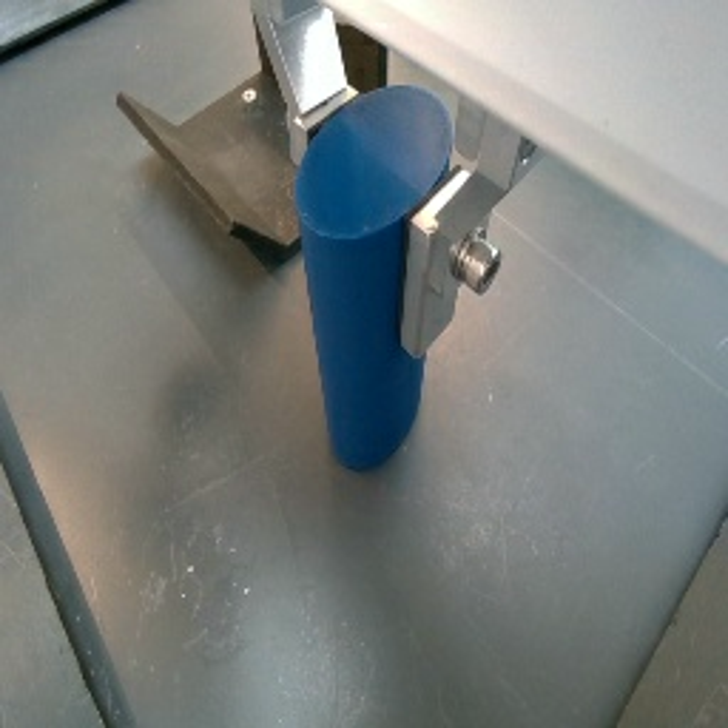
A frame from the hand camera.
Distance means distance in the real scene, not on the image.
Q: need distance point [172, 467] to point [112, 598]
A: 4.4 cm
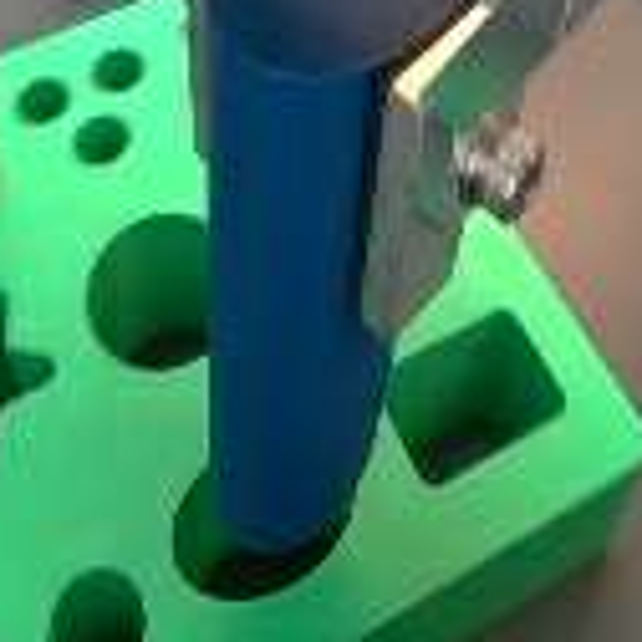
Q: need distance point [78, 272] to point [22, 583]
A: 8.7 cm
